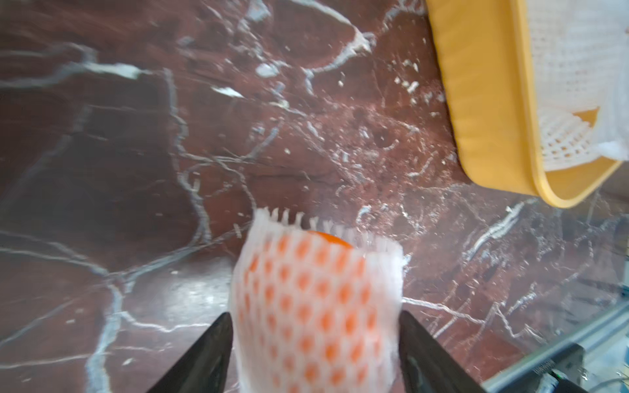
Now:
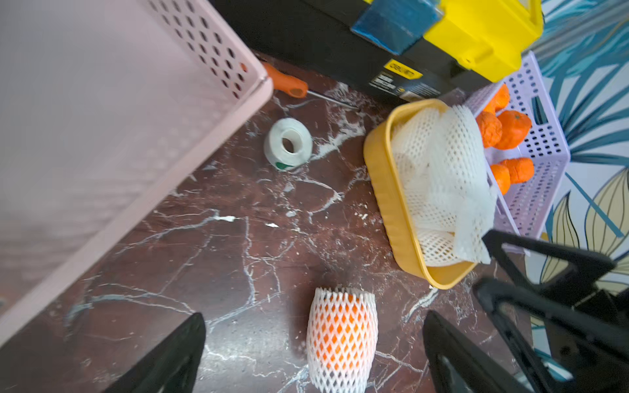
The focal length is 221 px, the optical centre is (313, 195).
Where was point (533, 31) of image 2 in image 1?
out of view
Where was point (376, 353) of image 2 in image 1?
[422, 304]
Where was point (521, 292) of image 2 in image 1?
out of view
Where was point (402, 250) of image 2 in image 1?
[482, 143]
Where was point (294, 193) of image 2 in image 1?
[270, 24]
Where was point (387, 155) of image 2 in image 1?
out of view
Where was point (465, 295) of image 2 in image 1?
[553, 220]
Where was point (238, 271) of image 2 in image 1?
[167, 181]
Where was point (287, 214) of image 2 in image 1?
[259, 71]
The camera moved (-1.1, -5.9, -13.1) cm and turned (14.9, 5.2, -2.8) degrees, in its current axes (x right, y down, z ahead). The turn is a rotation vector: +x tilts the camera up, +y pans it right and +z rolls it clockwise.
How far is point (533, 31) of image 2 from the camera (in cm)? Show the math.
In image 1: out of view, so can't triangulate
Depth ≈ 22.7 cm
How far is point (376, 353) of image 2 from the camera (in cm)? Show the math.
In image 1: (422, 304)
Lens distortion: small, but non-square pixels can throw off triangulation
Depth ≈ 31.9 cm
